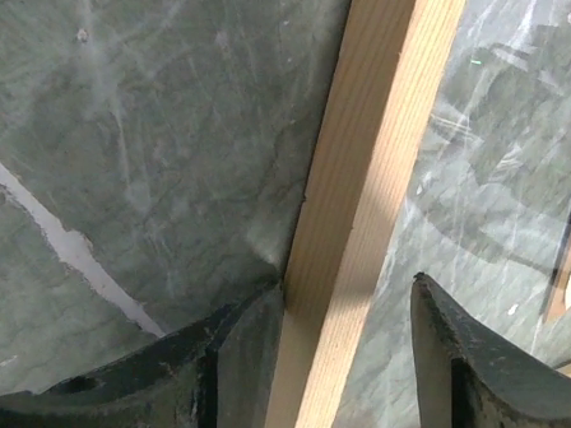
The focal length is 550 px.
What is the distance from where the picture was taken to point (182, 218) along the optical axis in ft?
0.42

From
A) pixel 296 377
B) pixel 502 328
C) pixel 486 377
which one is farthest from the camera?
pixel 502 328

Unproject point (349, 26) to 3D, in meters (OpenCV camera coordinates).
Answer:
(0.015, -0.044, 0.127)

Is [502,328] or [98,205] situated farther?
[502,328]

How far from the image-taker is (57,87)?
0.10m

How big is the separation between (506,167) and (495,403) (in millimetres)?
144

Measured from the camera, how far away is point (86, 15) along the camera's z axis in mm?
100

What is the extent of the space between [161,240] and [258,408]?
0.04 meters

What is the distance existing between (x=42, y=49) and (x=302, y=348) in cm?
9.3

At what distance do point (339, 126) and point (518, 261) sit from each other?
0.439 ft

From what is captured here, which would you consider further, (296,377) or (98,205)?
(296,377)

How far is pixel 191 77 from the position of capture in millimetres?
115

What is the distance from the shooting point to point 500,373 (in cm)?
7.6

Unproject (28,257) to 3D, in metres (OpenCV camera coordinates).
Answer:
(-0.049, 0.009, 0.114)

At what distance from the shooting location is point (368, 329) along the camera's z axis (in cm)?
18.8

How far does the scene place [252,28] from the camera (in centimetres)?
11.7

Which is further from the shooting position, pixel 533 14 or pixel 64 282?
pixel 533 14

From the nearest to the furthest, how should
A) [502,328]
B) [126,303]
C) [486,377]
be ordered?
[486,377] < [126,303] < [502,328]

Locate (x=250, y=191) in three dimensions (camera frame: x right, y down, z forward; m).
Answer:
(-0.008, -0.005, 0.135)

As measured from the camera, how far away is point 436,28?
12.1cm

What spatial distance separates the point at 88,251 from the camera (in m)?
0.12

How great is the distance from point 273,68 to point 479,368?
7.8 cm

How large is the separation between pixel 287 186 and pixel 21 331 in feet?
0.22
